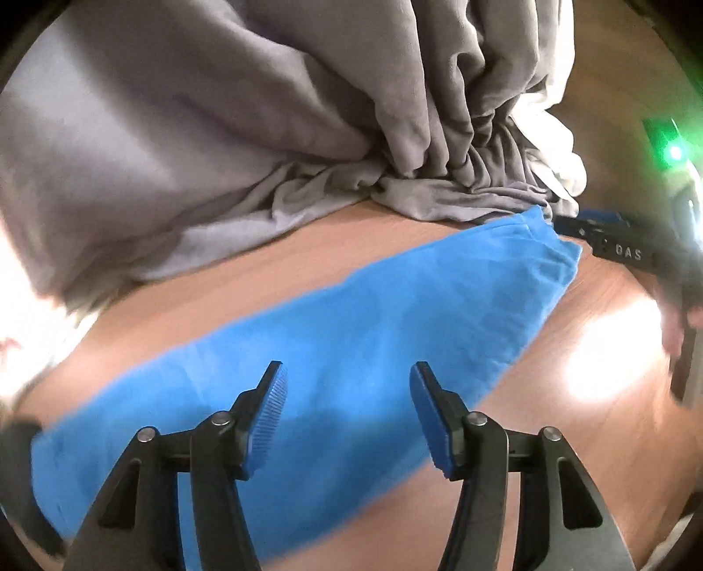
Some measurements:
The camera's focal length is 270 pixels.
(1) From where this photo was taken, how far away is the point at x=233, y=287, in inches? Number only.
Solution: 10.6
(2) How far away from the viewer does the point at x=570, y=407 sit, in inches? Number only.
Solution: 6.2
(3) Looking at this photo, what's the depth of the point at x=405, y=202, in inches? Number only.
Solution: 12.1
